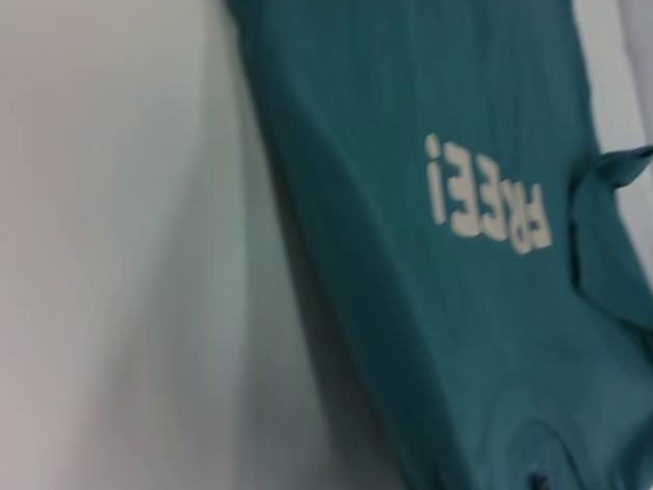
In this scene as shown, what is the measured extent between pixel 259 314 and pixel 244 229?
0.03 meters

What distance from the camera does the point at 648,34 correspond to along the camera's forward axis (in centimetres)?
87.0

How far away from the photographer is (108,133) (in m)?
0.19

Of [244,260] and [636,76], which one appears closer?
[244,260]

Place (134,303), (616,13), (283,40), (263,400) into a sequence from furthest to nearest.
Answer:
(616,13) > (283,40) > (263,400) > (134,303)

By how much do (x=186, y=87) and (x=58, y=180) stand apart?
0.06 metres

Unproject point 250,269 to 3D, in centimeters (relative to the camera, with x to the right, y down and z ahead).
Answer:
(-2.7, 0.9, 22.1)

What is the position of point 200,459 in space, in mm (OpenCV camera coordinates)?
(-38, 64, 189)

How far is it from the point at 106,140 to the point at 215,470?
0.10 m

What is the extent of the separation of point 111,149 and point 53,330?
0.06 meters

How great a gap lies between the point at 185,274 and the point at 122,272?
0.02 metres

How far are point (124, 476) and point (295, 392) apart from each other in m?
0.07

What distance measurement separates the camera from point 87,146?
181mm

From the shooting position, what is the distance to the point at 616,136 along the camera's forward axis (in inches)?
27.73

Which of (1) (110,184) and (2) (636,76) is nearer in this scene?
(1) (110,184)

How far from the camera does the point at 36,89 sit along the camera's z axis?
0.17 m

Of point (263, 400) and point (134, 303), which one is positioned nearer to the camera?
point (134, 303)

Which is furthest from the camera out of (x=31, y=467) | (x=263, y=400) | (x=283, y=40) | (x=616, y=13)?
(x=616, y=13)

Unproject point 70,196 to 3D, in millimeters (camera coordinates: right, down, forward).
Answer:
(-70, -13, 173)

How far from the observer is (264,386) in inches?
8.51

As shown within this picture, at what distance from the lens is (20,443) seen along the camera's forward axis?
15.0cm

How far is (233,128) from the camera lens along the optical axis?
23.0cm

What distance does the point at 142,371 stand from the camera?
0.589 ft
